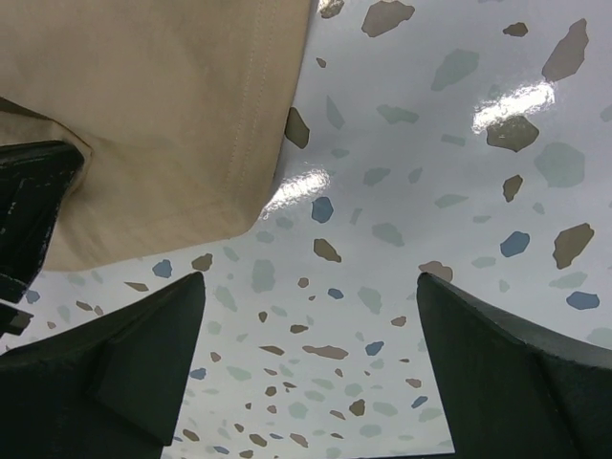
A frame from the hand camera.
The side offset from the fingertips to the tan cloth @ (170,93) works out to 6.7 cm to the left.
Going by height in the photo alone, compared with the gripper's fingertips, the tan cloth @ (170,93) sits higher.
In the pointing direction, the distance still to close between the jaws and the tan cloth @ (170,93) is 8.3 cm.
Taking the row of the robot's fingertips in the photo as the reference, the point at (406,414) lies below it.
